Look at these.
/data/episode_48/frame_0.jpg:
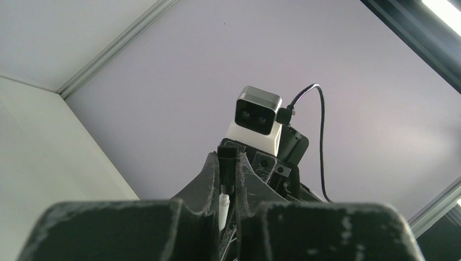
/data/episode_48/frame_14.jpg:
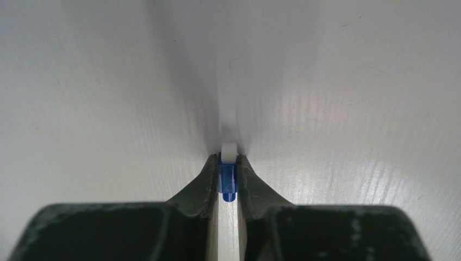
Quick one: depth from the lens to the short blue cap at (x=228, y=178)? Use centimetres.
14
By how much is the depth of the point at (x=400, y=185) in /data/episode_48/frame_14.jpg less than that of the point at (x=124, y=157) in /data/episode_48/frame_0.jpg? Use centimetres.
60
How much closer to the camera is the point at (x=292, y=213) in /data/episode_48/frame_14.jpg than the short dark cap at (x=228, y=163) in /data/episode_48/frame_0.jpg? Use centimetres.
9
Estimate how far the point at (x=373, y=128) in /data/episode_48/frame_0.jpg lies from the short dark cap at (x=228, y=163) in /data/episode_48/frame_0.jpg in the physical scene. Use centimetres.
72
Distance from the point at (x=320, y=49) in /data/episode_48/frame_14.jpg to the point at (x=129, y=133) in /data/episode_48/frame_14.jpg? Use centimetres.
12
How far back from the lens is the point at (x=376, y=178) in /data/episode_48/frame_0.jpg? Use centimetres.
69
